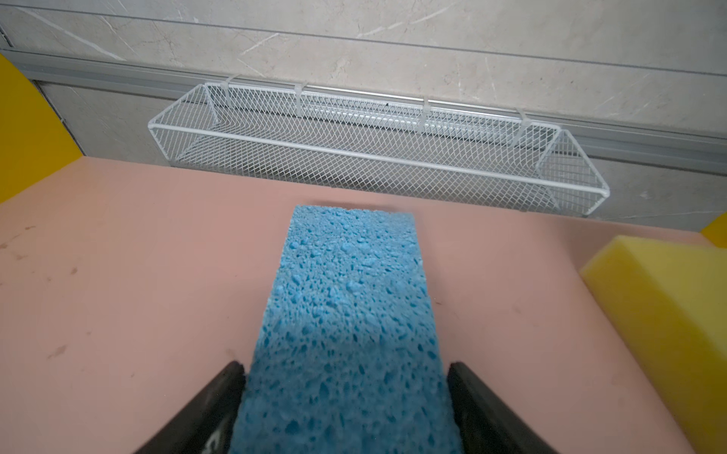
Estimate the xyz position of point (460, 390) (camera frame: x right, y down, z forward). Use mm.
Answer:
(37, 51, 84)

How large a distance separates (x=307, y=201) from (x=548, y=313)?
154 millimetres

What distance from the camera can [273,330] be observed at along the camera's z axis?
10.2cm

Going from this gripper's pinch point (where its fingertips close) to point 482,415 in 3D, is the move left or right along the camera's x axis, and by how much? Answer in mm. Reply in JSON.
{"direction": "right", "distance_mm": 38}

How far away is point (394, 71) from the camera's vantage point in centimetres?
29.5

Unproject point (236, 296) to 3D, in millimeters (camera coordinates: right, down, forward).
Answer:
(-56, 32, 128)

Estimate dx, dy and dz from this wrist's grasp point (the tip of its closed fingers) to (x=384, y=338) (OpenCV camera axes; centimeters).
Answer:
(1.6, -0.9, 0.7)

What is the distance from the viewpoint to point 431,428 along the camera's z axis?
81mm

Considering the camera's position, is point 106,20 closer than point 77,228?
No

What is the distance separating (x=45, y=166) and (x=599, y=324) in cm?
36.4

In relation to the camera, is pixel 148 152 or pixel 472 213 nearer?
pixel 472 213

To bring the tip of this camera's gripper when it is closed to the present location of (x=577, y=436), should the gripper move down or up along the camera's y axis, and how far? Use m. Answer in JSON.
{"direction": "down", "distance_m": 0.023}

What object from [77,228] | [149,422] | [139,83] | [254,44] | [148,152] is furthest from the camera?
[148,152]

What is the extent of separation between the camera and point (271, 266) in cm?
14.2

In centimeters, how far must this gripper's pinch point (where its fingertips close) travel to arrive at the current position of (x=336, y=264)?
4.7

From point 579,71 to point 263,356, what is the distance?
37.2cm

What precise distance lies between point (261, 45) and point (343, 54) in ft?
0.33

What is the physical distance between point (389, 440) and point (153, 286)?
5.00 inches

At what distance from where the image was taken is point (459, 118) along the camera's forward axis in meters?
0.29

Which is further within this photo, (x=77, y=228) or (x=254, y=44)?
(x=254, y=44)

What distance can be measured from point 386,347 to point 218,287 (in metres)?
0.09

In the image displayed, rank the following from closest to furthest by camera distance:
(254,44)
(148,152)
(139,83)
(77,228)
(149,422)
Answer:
(149,422) → (77,228) → (254,44) → (139,83) → (148,152)

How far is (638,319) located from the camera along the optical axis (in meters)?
0.12

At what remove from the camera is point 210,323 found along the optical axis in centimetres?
11.8

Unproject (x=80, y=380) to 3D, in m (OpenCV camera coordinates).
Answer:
(-0.104, 0.056, 0.099)

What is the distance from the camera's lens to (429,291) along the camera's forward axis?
0.448 feet

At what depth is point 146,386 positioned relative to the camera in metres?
0.10
